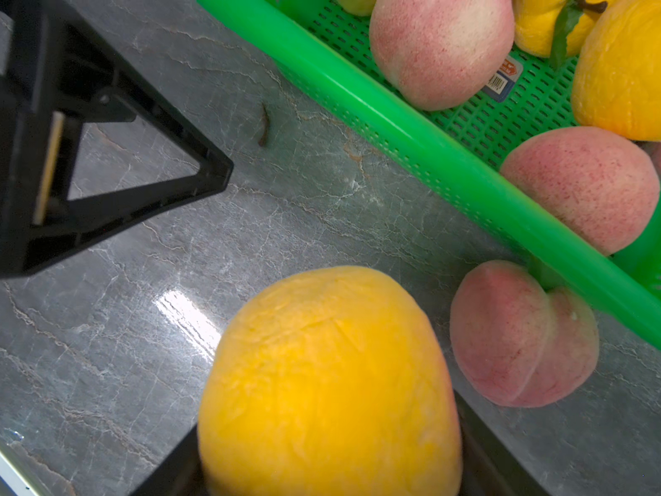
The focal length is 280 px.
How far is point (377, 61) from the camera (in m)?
0.180
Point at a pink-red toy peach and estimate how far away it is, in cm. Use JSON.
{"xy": [521, 336], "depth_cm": 13.6}
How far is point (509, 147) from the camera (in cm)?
21.0
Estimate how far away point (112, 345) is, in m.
0.194
